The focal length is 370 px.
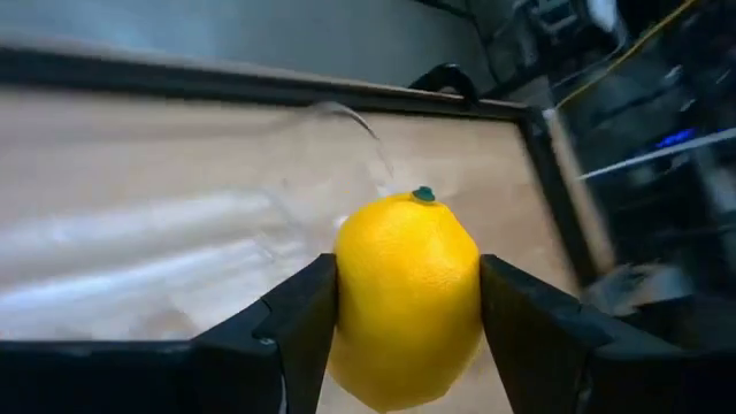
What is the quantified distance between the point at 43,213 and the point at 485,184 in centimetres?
44.8

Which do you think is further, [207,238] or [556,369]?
[207,238]

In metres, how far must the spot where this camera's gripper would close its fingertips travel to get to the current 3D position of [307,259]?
0.202

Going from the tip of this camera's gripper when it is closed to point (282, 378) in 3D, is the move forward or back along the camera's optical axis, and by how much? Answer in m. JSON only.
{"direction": "back", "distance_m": 0.046}

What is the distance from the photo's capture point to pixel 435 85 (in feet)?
1.546

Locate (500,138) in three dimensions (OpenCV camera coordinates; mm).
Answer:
(197, -110, 566)

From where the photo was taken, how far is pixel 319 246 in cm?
31.1

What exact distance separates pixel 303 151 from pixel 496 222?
11.08 inches

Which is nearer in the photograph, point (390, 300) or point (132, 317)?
point (390, 300)

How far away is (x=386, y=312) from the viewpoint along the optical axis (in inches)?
3.62

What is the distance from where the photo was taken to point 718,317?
0.469m

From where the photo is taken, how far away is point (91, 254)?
21.4cm

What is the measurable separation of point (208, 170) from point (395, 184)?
18.6cm

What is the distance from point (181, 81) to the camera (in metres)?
0.267

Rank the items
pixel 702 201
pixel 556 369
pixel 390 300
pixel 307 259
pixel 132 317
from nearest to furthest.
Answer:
pixel 556 369
pixel 390 300
pixel 132 317
pixel 307 259
pixel 702 201

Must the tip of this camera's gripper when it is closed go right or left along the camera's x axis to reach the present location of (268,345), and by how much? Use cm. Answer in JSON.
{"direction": "left", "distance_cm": 2.7}

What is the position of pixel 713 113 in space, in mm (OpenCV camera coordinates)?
(1930, -550, 2078)

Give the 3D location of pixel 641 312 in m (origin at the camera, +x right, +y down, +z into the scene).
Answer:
(0.408, 0.153, 0.557)

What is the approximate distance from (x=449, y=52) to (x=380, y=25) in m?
0.542

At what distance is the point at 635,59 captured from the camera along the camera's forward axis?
237.5 centimetres

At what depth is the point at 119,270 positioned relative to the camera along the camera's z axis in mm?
220

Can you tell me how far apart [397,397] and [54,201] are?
0.227 meters

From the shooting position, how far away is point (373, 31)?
172.7 centimetres

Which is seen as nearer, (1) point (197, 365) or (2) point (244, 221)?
(1) point (197, 365)

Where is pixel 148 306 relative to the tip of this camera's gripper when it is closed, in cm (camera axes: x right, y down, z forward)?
(-14.5, 3.9, 11.5)

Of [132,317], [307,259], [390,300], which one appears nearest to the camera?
[390,300]

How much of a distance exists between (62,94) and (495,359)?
0.930ft
